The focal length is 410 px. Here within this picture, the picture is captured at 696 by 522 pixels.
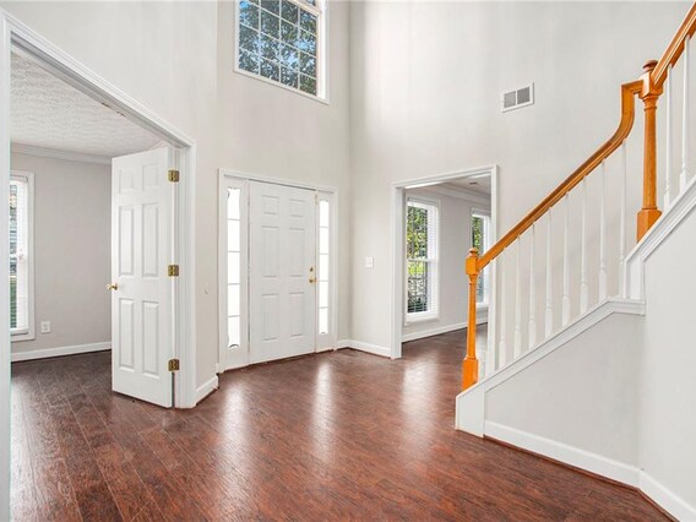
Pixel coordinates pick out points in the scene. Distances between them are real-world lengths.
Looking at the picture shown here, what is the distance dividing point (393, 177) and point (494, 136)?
133cm

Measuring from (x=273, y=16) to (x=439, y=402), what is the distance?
184 inches

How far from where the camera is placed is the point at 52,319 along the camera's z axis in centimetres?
510

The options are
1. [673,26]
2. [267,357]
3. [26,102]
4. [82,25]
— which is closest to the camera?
[82,25]

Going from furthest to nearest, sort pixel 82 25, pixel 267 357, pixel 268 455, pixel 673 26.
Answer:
pixel 267 357 → pixel 673 26 → pixel 268 455 → pixel 82 25

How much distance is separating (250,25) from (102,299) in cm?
393

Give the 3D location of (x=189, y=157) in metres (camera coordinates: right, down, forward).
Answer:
(-1.27, -0.83, 3.30)

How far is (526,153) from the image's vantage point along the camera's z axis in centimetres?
369

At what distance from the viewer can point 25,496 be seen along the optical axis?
2076mm

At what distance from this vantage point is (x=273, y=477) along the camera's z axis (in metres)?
2.23

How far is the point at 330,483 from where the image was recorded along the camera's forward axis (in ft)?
7.10

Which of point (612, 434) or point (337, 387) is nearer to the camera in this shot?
point (612, 434)

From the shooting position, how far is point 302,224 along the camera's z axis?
497 cm

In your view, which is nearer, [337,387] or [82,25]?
[82,25]

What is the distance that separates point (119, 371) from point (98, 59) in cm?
256

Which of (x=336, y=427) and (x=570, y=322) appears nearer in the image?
(x=570, y=322)

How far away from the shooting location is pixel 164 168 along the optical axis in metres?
3.30

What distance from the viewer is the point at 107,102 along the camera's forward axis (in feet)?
7.90

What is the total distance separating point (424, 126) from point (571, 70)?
156cm

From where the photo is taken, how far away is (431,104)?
4.49 metres

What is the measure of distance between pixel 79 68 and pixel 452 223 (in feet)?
19.0

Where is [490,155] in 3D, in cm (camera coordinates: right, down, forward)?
(140, -104, 396)

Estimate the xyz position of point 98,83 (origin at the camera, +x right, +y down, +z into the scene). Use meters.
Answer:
(-1.33, -0.95, 2.20)
